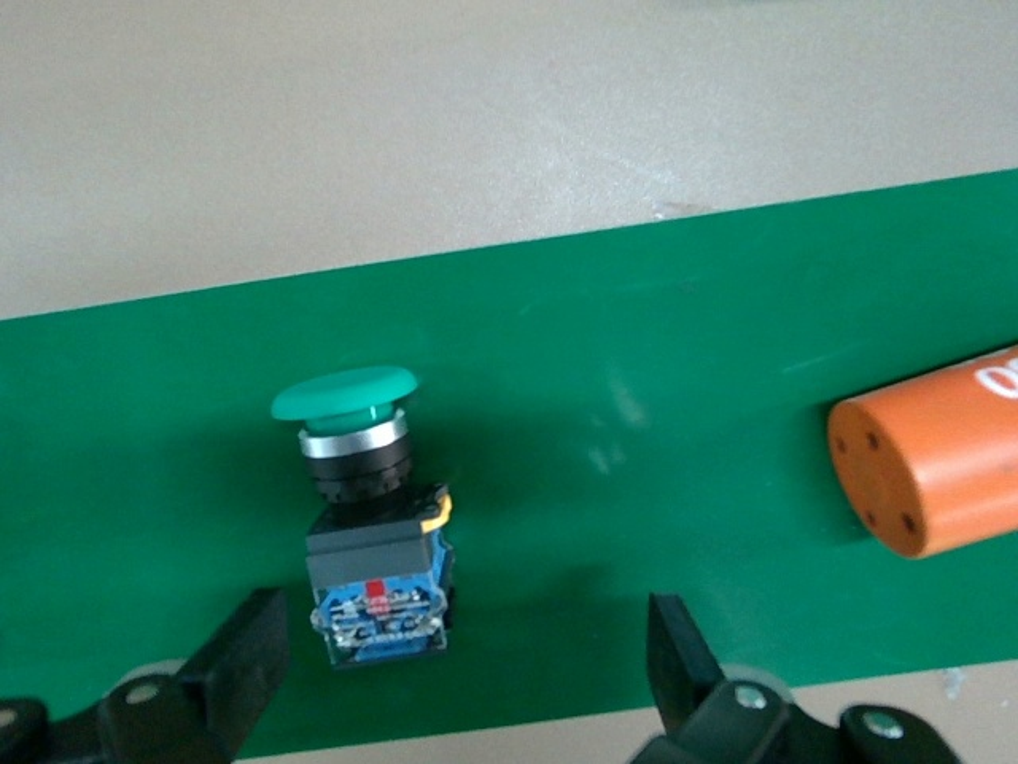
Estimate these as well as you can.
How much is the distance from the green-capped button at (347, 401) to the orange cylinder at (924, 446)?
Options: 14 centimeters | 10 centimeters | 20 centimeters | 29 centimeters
14 centimeters
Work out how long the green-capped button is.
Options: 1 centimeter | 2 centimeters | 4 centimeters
4 centimeters
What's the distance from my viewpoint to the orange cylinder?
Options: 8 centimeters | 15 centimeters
15 centimeters
